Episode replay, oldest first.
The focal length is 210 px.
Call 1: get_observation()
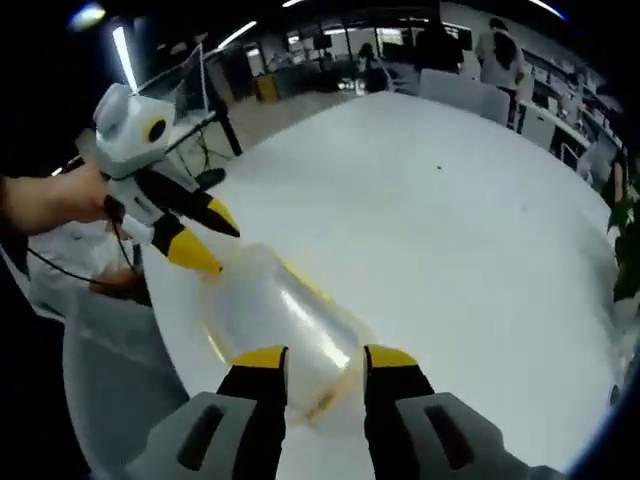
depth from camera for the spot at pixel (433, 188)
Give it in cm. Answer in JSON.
{"value_cm": 34.5}
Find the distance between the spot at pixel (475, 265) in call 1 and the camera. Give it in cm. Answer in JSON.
{"value_cm": 24.3}
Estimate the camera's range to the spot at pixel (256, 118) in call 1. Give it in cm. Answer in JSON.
{"value_cm": 305.6}
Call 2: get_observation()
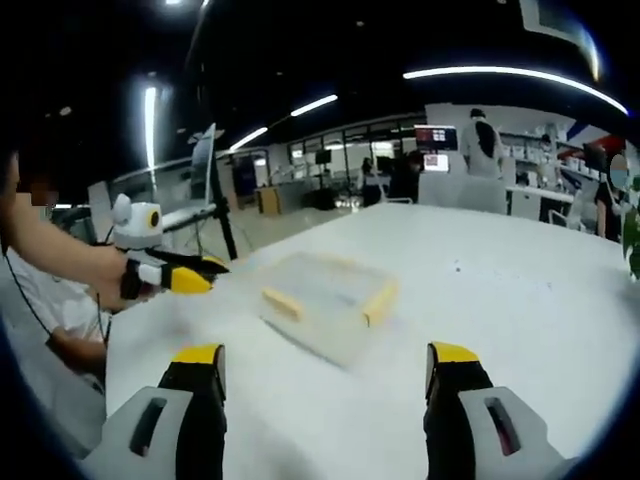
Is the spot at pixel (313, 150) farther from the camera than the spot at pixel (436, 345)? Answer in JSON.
{"value": true}
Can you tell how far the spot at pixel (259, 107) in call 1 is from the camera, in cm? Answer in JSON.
{"value_cm": 352.5}
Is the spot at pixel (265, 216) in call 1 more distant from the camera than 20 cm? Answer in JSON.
{"value": true}
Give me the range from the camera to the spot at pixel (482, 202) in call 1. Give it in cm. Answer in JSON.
{"value_cm": 30.6}
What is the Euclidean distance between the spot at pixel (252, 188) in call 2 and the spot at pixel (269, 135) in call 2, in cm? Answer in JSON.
{"value_cm": 149.0}
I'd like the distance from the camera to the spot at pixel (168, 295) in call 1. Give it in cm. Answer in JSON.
{"value_cm": 29.6}
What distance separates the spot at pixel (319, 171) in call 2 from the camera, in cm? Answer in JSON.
{"value_cm": 481.3}
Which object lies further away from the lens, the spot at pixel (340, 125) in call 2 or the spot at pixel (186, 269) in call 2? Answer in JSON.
{"value": "spot at pixel (340, 125) in call 2"}
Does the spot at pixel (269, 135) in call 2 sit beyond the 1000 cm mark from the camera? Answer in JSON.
{"value": false}
